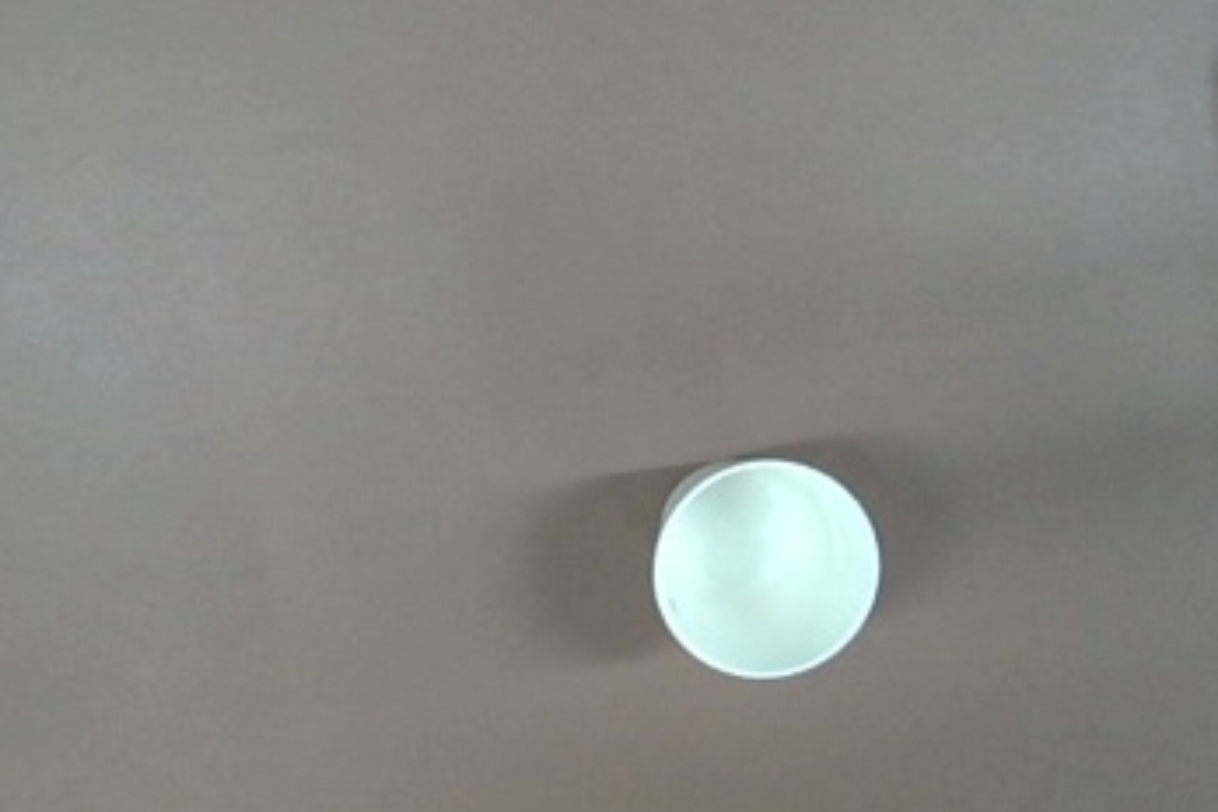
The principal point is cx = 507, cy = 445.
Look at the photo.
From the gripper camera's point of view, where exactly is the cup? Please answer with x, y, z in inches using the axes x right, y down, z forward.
(3.7, 1.6, 19.7)
